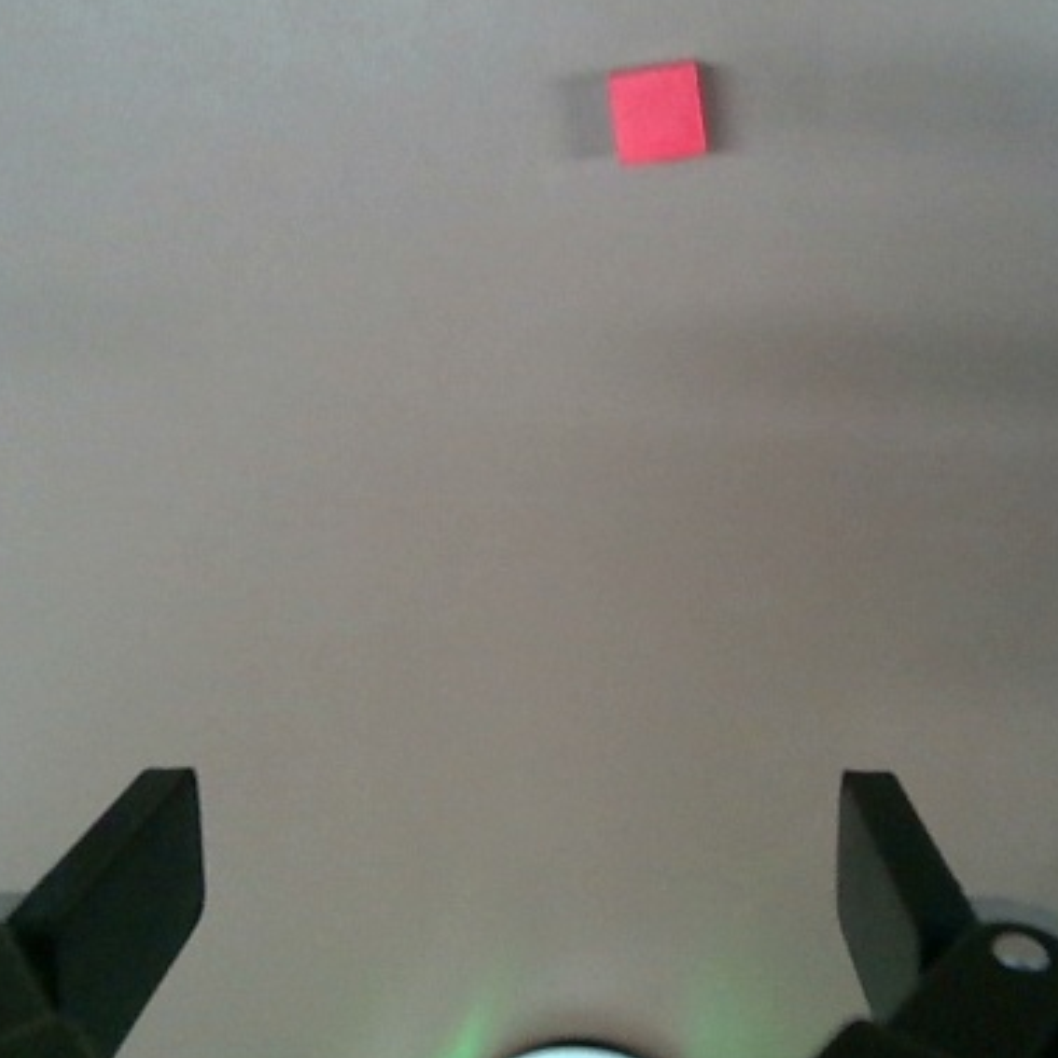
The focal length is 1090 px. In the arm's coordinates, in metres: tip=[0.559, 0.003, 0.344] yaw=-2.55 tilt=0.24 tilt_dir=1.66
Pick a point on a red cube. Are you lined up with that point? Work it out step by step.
Red cube: at (653, 99)
Going straight down, the gripper lands at: (653, 346)
Offset right in the image ≈ 0.003 m
Offset up in the image ≈ 0.108 m
Image right, in the arm's axes = (cos(yaw), sin(yaw)) = (cos(-2.55), sin(-2.55)) = (-0.830, -0.558)
Image up, in the arm's axes = (-sin(yaw), cos(yaw)) = (0.558, -0.830)
Move = offset right · image right + offset up · image up = 0.003 · (-0.830, -0.558) + 0.108 · (0.558, -0.830) = (0.058, -0.091) m
Target = tip + move = (0.559, 0.003) + (0.058, -0.091) = (0.617, -0.088) m
Length of the move = √(0.058² + (-0.091)²) = 0.108 m
Lined up (within 0.02 m)? 0.108 ≥ 0.02, so no
